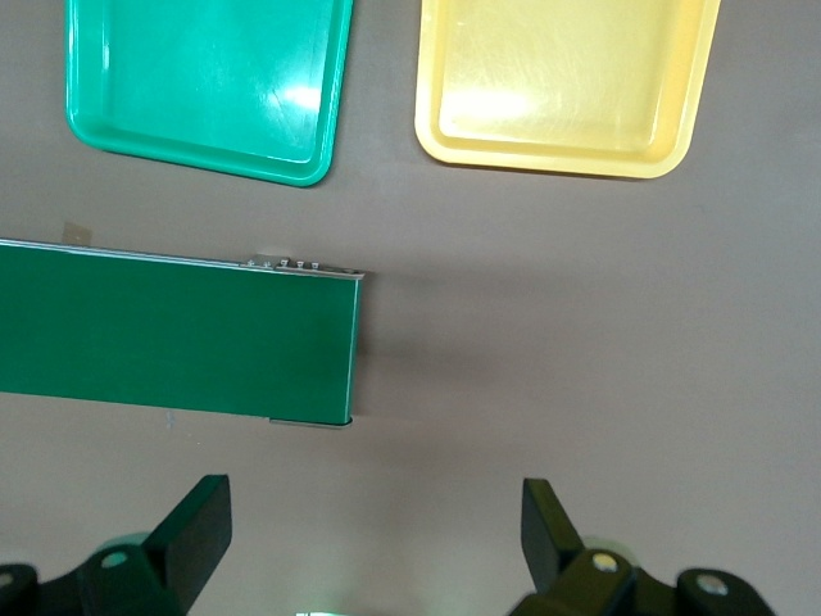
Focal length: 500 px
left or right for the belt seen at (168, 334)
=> Left.
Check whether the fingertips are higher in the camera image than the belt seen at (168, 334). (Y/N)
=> N.
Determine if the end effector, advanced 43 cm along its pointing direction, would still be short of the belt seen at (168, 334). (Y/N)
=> N.
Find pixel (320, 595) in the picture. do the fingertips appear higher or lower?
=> Higher.
